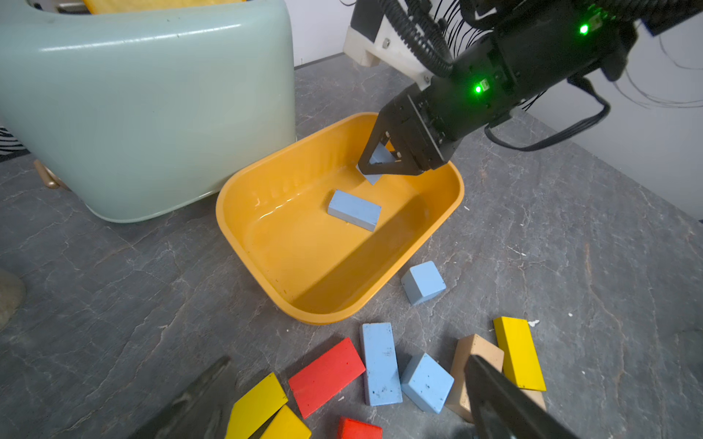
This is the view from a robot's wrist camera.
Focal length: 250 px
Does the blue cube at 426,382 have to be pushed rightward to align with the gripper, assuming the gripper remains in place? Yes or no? No.
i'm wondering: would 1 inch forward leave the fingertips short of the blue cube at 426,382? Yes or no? Yes.
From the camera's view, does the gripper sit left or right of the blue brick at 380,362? Left.
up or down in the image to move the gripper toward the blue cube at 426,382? Down.
